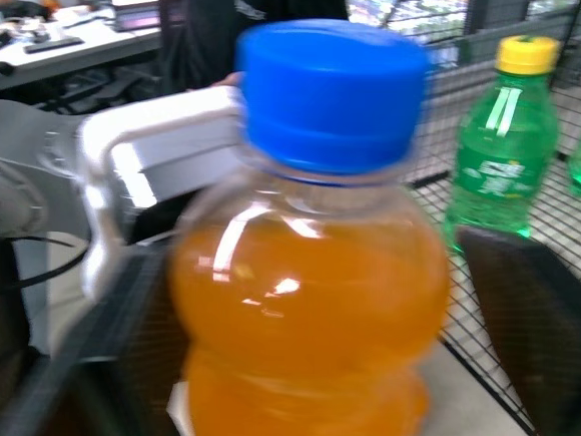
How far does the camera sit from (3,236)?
21.7 cm

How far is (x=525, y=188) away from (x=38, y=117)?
0.295 metres

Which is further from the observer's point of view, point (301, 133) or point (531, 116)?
point (531, 116)

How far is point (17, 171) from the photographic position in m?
0.192

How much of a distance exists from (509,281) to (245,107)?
0.059 meters

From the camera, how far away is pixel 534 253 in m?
0.074

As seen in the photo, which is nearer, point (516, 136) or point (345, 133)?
point (345, 133)

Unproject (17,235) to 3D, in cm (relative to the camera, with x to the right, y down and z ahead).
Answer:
(-15.0, 0.9, 21.8)

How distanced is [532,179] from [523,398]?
0.724ft

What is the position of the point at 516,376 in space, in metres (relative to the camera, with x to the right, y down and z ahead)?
(0.043, 0.030, 0.073)

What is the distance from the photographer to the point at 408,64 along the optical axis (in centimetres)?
5.9

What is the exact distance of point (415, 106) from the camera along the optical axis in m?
0.062

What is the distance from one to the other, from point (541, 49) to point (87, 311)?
0.850ft

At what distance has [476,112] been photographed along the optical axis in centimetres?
25.7

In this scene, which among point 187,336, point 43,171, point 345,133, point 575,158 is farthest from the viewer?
point 575,158

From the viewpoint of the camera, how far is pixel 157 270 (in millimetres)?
73

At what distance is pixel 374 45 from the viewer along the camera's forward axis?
63mm

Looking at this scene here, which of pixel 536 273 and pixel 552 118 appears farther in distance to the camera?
pixel 552 118

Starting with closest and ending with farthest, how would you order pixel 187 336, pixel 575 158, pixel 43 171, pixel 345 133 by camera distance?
pixel 345 133 < pixel 187 336 < pixel 43 171 < pixel 575 158

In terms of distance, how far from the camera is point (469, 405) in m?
0.221

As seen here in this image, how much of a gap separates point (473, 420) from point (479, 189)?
0.142 m

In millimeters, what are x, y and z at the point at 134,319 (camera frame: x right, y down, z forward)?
(-25, 16, 64)

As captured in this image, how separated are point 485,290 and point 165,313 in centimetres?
6.6
